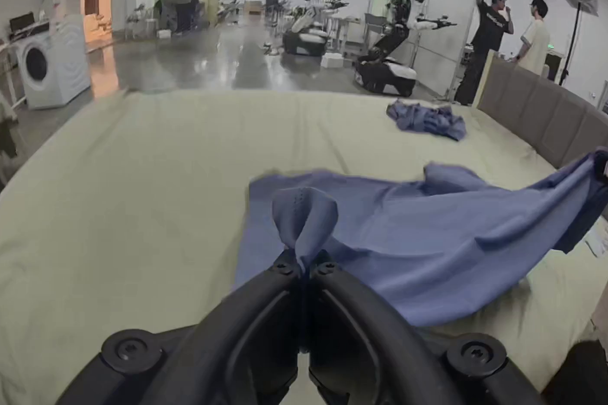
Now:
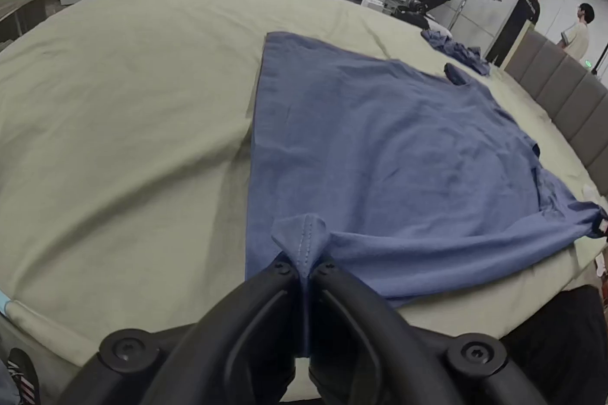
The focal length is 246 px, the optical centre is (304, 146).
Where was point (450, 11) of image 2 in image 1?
[408, 45]
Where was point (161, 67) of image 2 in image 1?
[128, 306]
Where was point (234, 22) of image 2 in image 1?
[184, 200]
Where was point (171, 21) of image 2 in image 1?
[121, 213]
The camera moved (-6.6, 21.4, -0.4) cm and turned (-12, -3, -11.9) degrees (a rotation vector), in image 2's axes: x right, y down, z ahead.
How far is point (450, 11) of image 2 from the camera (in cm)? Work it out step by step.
Match in image 1: (408, 45)
Lens distortion: too large to triangulate
Estimated depth ≈ 303.8 cm
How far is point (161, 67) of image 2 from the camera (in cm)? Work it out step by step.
Match in image 1: (128, 306)
Lens distortion: too large to triangulate
Estimated depth ≈ 27.6 cm
